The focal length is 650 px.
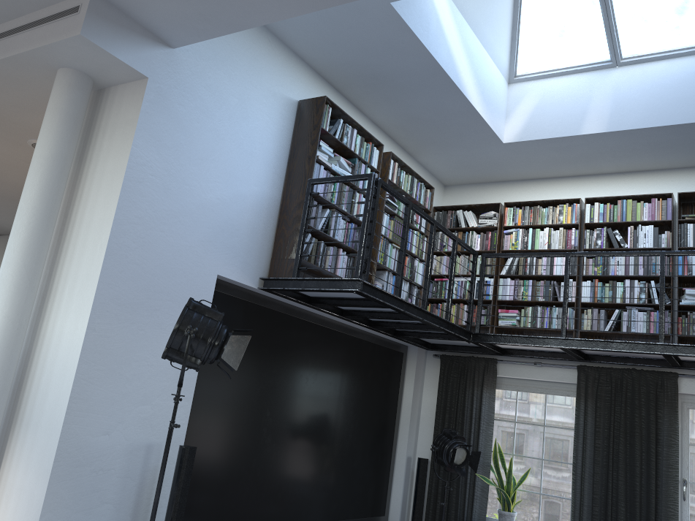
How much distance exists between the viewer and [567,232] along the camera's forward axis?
22.9 feet

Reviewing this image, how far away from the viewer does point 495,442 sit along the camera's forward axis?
665 cm

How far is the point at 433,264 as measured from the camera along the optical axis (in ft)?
25.3

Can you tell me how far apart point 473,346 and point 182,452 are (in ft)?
13.1

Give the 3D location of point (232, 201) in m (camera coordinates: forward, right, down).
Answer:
(4.95, -0.88, -0.45)

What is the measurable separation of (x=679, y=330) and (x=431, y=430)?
286 cm

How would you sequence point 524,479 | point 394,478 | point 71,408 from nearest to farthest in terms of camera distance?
point 71,408, point 524,479, point 394,478

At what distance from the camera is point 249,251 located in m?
5.12

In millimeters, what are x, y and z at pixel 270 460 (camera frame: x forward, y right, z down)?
(5499, -649, 1676)

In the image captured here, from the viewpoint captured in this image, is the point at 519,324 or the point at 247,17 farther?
the point at 519,324

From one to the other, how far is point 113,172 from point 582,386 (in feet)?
16.3

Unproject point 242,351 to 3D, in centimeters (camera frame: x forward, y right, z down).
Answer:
(372, -60, 52)

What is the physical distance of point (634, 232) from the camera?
21.6 feet

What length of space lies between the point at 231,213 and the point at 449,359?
141 inches

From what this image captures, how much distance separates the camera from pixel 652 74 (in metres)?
6.12

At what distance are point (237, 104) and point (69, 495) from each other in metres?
2.93

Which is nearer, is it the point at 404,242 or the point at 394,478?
the point at 404,242

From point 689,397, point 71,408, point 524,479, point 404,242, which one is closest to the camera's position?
point 71,408

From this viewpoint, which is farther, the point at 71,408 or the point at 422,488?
the point at 422,488

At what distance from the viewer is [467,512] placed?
22.6ft

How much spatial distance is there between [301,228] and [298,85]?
1.39 metres

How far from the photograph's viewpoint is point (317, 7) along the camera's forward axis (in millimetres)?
3771

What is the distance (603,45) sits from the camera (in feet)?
20.6
